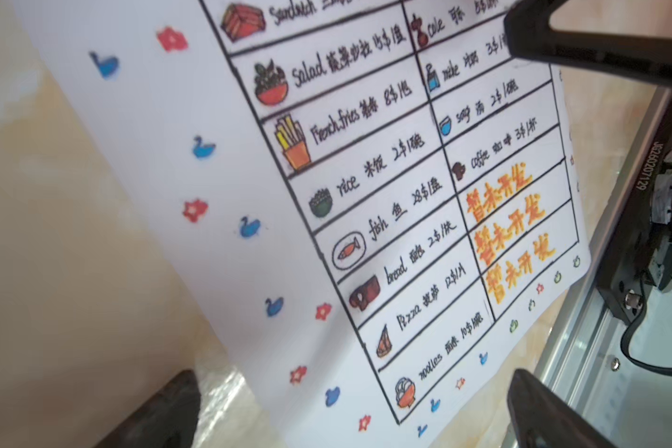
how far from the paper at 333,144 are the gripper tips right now 7.3cm
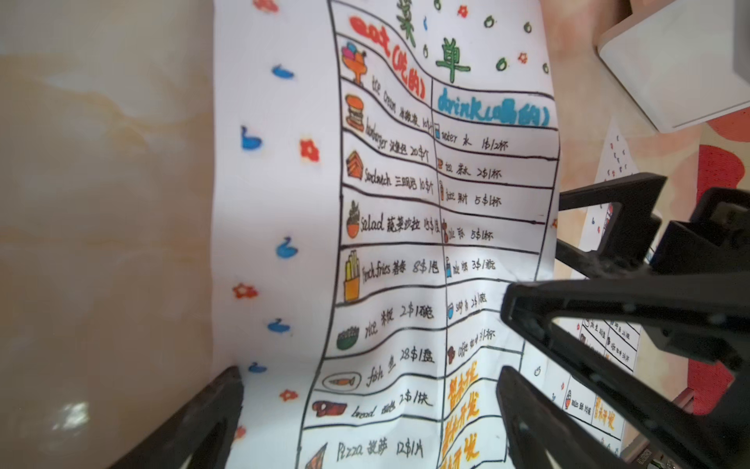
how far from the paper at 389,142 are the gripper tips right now 8.2cm
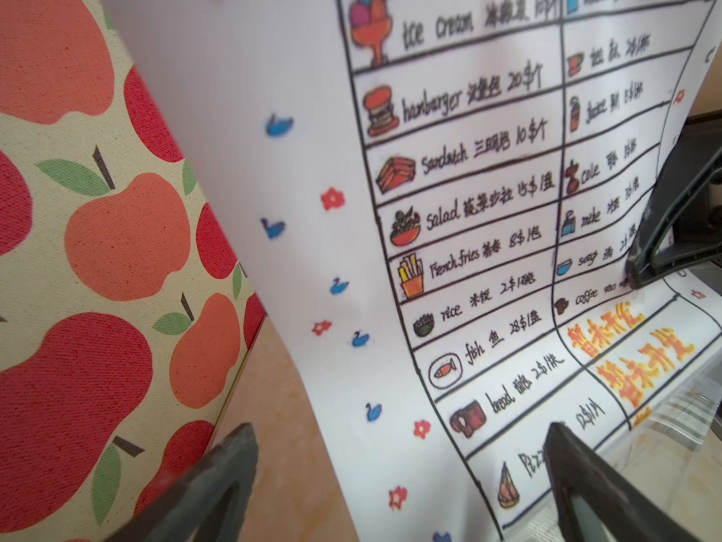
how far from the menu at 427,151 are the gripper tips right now 8.0cm
